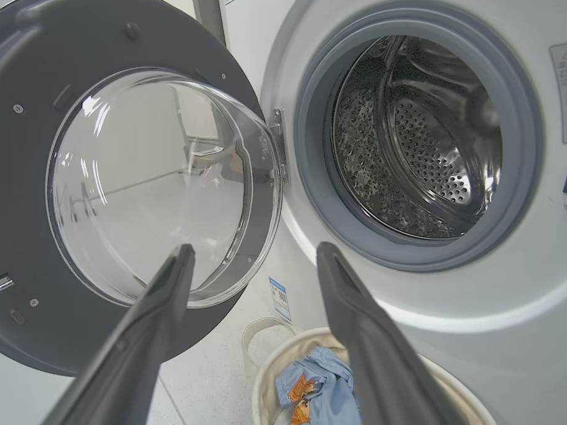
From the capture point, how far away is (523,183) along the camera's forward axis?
0.302 meters

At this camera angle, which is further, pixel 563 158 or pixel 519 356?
pixel 519 356

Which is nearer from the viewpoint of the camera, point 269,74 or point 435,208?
point 269,74

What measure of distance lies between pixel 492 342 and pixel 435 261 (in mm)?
105

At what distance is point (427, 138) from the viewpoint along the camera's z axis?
2.437ft

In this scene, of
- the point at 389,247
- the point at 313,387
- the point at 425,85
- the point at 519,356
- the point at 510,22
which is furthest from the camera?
the point at 425,85

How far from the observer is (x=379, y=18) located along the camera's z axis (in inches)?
13.52

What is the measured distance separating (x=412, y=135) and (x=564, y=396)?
57.2 cm

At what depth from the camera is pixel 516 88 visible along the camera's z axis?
0.278m

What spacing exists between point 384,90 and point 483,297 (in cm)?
50.3

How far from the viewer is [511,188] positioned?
310 millimetres

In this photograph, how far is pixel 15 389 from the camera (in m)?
0.655

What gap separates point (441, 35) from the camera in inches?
11.87

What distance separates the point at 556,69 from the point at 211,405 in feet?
2.375

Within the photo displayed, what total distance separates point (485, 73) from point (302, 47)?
249mm

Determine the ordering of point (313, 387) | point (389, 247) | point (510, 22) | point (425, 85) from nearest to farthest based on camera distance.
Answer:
point (510, 22) → point (313, 387) → point (389, 247) → point (425, 85)

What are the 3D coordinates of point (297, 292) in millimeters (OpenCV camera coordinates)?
(27, 174, 673)

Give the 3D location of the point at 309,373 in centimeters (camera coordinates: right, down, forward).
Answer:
(3.4, 22.3, 43.0)

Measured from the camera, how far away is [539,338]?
32.4 centimetres

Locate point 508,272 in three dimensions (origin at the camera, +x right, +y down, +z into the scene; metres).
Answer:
(0.241, 0.064, 0.345)

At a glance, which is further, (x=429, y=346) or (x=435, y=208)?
(x=435, y=208)

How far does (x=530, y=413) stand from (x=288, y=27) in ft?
1.876

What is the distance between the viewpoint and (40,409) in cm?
59.8
